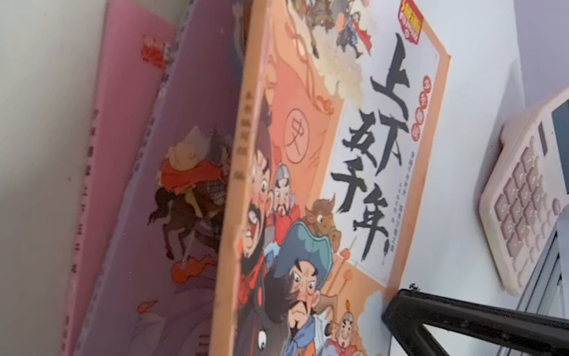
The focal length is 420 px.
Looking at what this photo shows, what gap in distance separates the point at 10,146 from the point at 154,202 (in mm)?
43

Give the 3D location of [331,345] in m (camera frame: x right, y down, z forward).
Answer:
(0.018, 0.067, 0.182)

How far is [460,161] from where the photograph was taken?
1.085 feet

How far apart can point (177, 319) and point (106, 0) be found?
0.094 m

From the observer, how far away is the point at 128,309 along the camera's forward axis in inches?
4.56

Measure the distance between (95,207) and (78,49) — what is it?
0.043 meters

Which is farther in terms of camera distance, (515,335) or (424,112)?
(424,112)

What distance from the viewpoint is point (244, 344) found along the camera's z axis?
5.41 inches

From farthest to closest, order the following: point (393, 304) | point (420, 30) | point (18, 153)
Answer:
point (420, 30) > point (393, 304) > point (18, 153)

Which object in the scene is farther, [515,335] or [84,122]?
[515,335]

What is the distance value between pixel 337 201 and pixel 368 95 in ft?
0.169

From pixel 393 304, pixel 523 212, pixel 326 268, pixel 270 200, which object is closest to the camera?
pixel 270 200

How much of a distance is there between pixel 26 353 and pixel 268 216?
0.084 m

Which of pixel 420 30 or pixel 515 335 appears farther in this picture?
pixel 420 30

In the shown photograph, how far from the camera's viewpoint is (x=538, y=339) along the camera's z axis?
0.196 metres

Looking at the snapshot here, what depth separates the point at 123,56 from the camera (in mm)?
120

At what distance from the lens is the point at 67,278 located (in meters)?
0.109

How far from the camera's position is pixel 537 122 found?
0.399 m

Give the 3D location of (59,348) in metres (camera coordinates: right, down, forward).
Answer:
(-0.064, 0.045, 0.106)

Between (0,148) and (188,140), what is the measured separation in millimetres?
55

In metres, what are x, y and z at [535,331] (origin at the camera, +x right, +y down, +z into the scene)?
(0.103, 0.061, 0.198)

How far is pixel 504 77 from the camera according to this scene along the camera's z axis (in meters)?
0.415

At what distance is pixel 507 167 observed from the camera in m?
0.370
